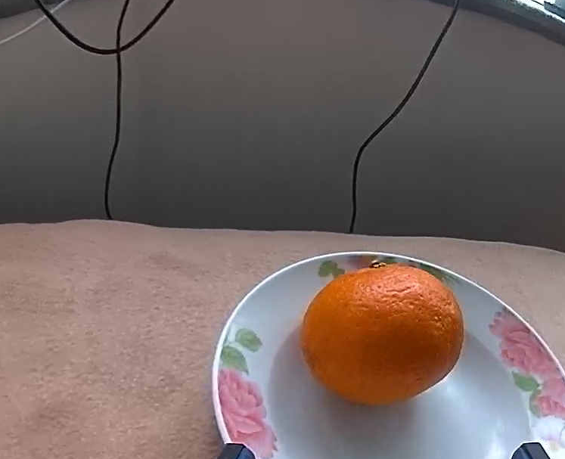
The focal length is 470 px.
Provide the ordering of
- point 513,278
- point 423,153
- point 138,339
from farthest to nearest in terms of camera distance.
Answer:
point 423,153 > point 513,278 > point 138,339

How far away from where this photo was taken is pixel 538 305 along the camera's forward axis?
0.982 ft

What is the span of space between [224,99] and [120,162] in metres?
0.111

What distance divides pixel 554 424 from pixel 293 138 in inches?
12.73

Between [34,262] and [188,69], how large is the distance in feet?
0.666

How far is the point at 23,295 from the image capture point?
238mm

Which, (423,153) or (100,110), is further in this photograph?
(423,153)

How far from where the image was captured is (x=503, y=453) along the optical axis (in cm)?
18.7

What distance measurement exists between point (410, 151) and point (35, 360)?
372 mm

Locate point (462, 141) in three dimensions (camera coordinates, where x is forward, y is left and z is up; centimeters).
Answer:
(44.5, -17.7, 9.5)

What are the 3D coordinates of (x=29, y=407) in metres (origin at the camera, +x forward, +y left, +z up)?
(0.186, 0.124, -0.074)

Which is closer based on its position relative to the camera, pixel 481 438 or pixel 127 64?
pixel 481 438

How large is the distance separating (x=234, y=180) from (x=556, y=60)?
34.3 centimetres

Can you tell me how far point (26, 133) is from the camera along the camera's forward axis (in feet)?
1.269

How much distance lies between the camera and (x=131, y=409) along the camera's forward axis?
0.641ft

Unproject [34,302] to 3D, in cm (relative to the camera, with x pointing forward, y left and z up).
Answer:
(23.5, 14.2, -3.2)

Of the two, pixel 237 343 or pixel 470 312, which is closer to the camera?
pixel 237 343

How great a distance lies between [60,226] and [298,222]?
0.253m

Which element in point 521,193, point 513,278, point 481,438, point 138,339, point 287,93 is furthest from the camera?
point 521,193

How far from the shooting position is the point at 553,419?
0.189 m

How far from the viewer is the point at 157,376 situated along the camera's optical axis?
8.35 inches

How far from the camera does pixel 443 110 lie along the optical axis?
0.422m

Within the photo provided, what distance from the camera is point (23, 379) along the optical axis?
0.197m
